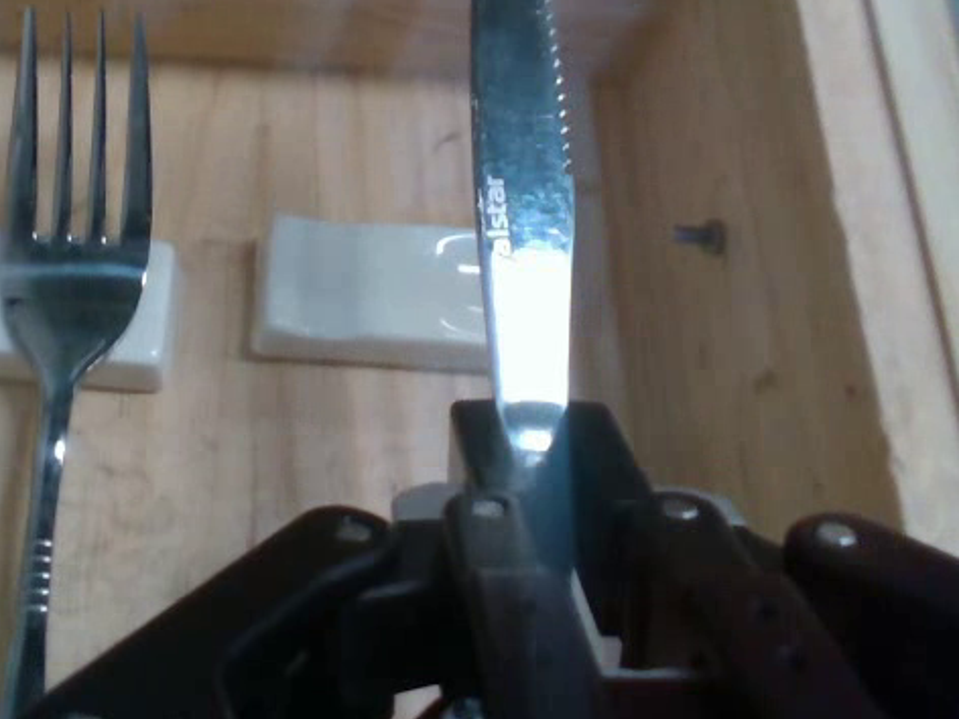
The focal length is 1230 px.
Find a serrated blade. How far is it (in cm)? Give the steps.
Location: (519, 118)
Edge pixels: (474, 150), (568, 144)
Size in the image = √((568 - 474)² + (150 - 144)²) = 94 px
Physical size ≈ 1.4 cm
Depth = focal length · physical size / size in the image = 1230 · 1.4 / 94 = 18.3 cm
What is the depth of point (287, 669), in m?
0.124
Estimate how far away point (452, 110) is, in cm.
33.0
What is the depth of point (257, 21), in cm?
31.2
